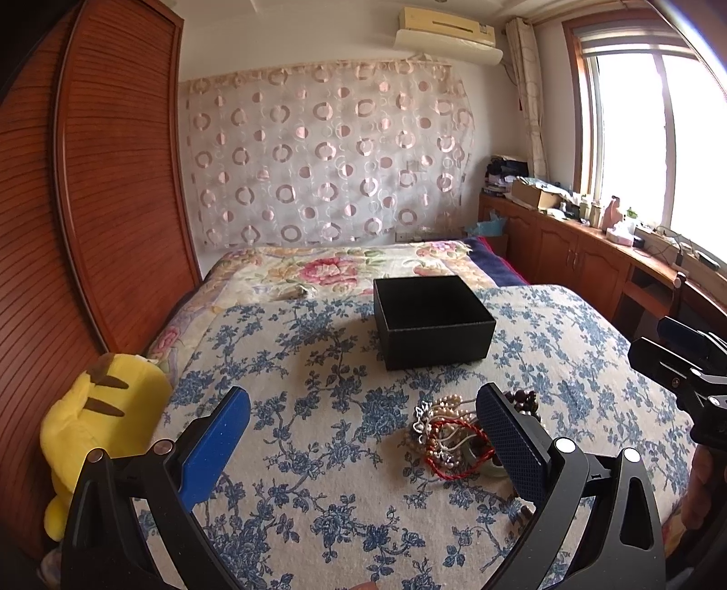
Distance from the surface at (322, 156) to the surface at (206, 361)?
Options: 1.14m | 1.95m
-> 1.95m
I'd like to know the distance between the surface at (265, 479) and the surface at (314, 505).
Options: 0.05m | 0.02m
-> 0.05m
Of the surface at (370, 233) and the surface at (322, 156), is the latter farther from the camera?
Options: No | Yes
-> No
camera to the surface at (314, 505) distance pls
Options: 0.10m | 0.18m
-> 0.18m
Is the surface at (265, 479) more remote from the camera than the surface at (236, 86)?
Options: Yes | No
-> No
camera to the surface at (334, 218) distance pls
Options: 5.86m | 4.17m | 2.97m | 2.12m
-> 2.12m
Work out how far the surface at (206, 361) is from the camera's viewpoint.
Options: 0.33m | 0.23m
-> 0.33m
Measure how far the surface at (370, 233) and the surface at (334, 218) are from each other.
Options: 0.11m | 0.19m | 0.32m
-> 0.32m
